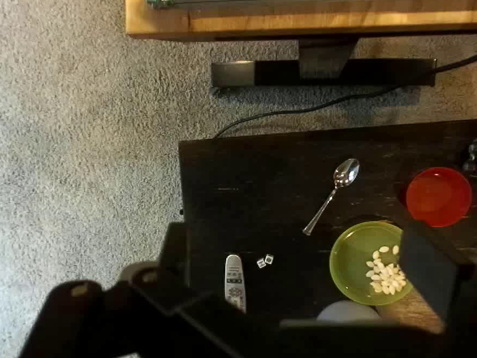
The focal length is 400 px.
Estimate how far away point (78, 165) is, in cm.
142.3
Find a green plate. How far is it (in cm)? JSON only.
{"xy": [372, 235], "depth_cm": 85.8}
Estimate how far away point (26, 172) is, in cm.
145.6
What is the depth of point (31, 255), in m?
1.487
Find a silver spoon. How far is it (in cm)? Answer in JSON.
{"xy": [349, 168], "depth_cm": 85.1}
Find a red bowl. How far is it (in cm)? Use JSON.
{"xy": [440, 193], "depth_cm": 81.2}
